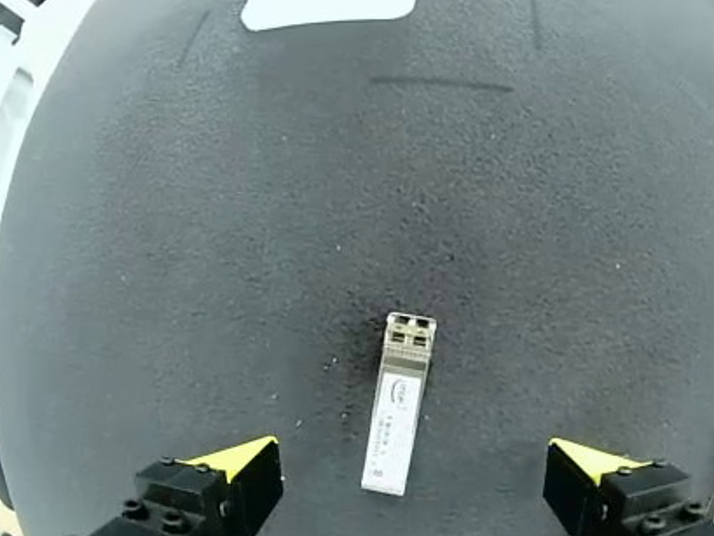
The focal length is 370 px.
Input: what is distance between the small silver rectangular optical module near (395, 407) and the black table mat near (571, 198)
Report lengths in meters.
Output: Measured in 3D, the distance from the small silver rectangular optical module to the black table mat is 0.091m.
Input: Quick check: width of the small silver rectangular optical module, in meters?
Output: The span of the small silver rectangular optical module from edge to edge is 0.014m.
